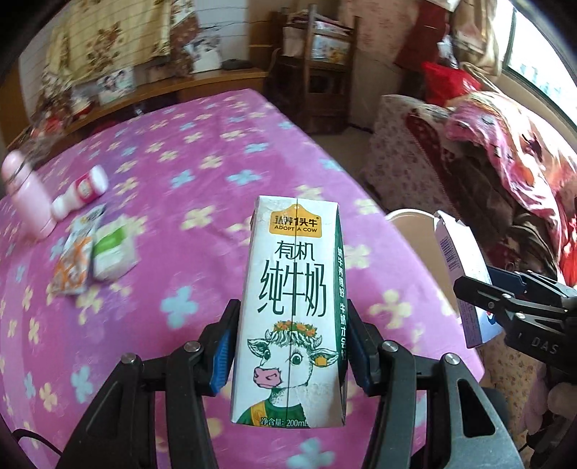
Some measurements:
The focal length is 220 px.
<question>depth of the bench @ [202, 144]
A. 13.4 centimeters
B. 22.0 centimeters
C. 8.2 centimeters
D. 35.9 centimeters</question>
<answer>D</answer>
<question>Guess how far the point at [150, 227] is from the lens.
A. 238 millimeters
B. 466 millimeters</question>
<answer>A</answer>
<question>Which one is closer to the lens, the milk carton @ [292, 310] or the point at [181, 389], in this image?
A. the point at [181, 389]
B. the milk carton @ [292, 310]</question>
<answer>A</answer>
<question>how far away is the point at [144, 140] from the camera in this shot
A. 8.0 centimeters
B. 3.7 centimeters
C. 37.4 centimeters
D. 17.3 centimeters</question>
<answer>C</answer>
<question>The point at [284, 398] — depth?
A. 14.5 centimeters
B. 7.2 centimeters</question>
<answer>B</answer>
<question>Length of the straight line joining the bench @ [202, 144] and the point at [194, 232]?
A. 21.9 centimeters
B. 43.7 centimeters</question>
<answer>A</answer>
